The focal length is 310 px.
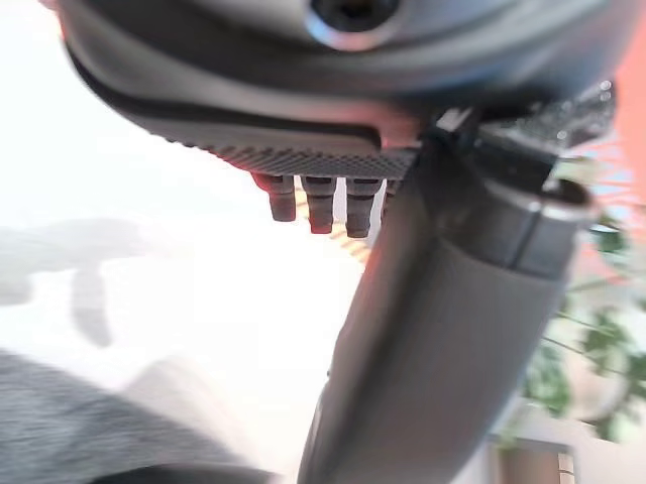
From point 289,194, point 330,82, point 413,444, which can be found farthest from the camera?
point 289,194

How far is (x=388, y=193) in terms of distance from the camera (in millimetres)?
154

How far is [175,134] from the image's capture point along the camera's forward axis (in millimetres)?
60

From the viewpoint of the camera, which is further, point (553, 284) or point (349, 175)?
point (349, 175)

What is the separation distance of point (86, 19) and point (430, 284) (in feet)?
0.216

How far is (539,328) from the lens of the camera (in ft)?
0.176

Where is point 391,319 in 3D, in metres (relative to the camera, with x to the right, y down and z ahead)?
(0.010, 0.012, 0.059)

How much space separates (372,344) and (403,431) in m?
0.021

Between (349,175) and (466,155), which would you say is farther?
(349,175)

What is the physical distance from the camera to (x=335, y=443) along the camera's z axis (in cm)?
7.5

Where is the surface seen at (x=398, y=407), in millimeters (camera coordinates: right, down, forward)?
(12, 32, 64)

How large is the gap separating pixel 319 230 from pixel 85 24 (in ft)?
0.549

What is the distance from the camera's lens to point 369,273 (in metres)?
0.067

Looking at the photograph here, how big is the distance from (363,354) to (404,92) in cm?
5.0

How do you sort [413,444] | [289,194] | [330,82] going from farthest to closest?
[289,194] > [413,444] > [330,82]

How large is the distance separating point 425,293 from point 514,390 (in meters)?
0.028

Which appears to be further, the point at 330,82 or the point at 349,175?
the point at 349,175

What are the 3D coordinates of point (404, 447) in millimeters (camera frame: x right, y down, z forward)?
(14, 42, 68)

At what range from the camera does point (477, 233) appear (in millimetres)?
49

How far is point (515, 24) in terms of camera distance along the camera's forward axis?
0.038 m

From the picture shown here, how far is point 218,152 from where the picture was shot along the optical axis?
0.236 feet

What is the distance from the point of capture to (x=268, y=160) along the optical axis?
77 millimetres
